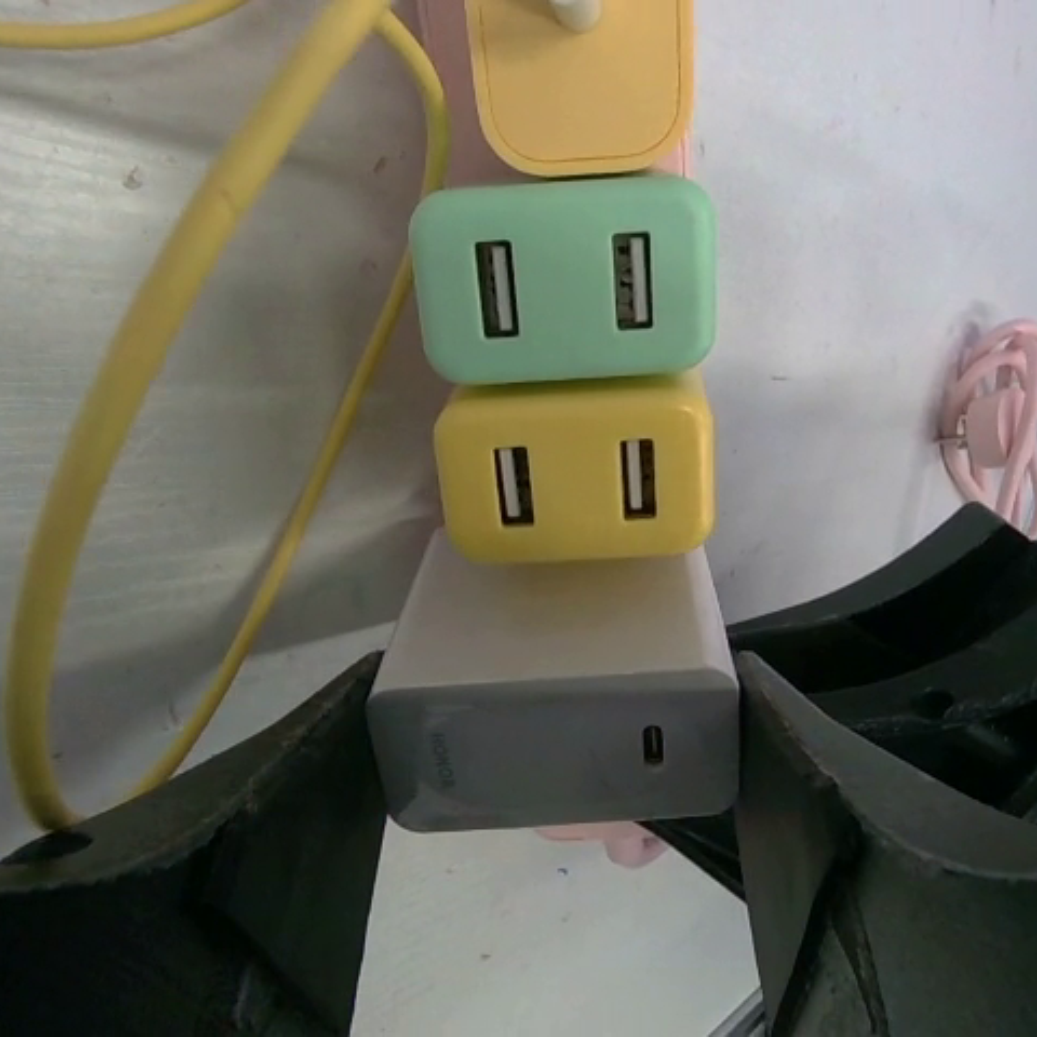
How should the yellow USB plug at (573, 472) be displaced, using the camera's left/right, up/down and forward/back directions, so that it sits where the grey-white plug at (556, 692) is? left by 2mm; down by 31mm; back by 1mm
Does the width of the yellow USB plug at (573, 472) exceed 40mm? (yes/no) no
